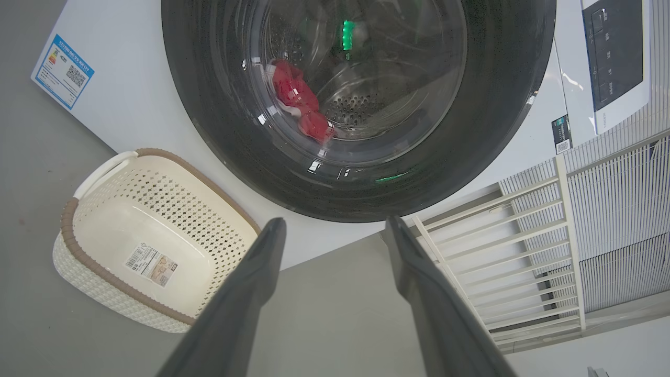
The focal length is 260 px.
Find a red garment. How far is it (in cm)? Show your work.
Pixel: (296, 96)
Endpoints: (275, 61), (323, 143)
Span in the image = √((323 − 275)² + (143 − 61)²) = 95 px
Real span ≈ 16.2 cm
Depth = focal length × real span ÷ span in the image = 260 × 16.2 ÷ 95 = 44.3 cm
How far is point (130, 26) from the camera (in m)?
0.344
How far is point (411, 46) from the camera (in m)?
0.377
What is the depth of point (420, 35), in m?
0.362
